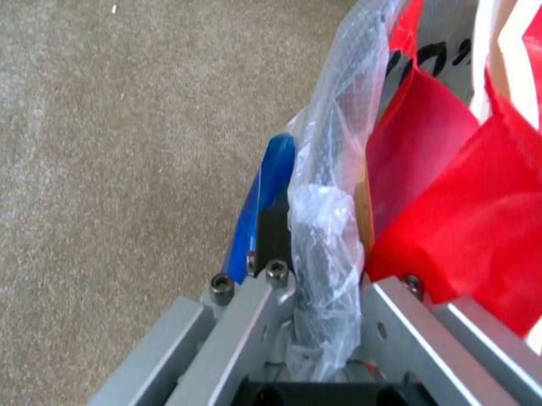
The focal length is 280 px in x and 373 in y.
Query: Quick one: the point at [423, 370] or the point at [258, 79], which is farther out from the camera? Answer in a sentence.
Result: Depth comparison of the point at [258, 79] and the point at [423, 370]: the farther is the point at [258, 79].
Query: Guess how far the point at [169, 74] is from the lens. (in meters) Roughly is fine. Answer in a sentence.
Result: The estimated depth of the point at [169, 74] from the camera is 0.41 meters.
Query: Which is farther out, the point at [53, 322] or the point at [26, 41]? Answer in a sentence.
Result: Depth comparison of the point at [53, 322] and the point at [26, 41]: the farther is the point at [26, 41].
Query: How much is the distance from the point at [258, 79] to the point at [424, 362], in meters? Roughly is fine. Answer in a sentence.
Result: The distance of the point at [258, 79] from the point at [424, 362] is about 0.43 meters.
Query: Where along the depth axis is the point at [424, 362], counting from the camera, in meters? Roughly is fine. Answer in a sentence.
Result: The point at [424, 362] lies at roughly 0.07 meters from the camera.
